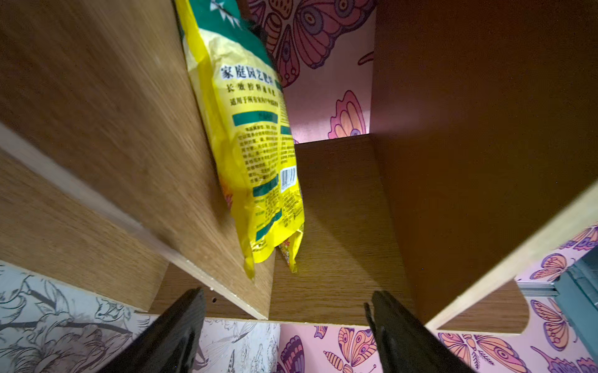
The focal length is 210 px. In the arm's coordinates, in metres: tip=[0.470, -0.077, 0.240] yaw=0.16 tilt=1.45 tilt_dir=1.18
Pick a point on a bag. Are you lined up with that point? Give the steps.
Bag: at (252, 145)
Spot straight below the gripper: (180, 303)
Error right in the picture ≈ -0.020 m, ignoring height (the point only appears right of the landing spot because of the viewpoint)
Error up in the picture ≈ 0.073 m
Picture right, in the arm's axes = (cos(yaw), sin(yaw)) = (cos(0.16), sin(0.16)) = (0.987, 0.159)
Picture up, in the arm's axes = (-sin(yaw), cos(yaw)) = (-0.159, 0.987)
Move = error right × picture right + error up × picture up = -0.020 × (0.987, 0.159) + 0.073 × (-0.159, 0.987) = (-0.031, 0.069) m
Target = tip + move = (0.470, -0.077) + (-0.031, 0.069) = (0.439, -0.008) m
Distance to move = √((-0.031)² + 0.069²) = 0.076 m
Lined up (within 0.02 m)? 0.076 ≥ 0.02, so no
